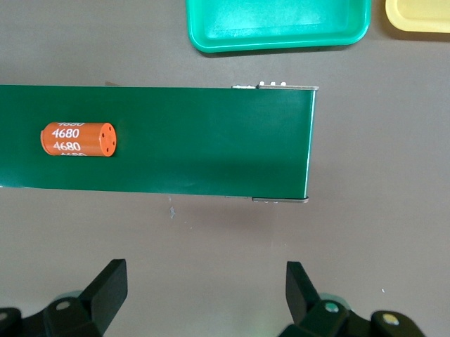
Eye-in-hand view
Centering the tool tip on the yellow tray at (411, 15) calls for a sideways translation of 28 centimetres right.
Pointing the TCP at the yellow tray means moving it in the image up.
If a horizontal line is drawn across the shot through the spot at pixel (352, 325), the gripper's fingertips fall above it.
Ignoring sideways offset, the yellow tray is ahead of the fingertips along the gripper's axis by 25 centimetres.
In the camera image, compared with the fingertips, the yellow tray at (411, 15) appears higher.
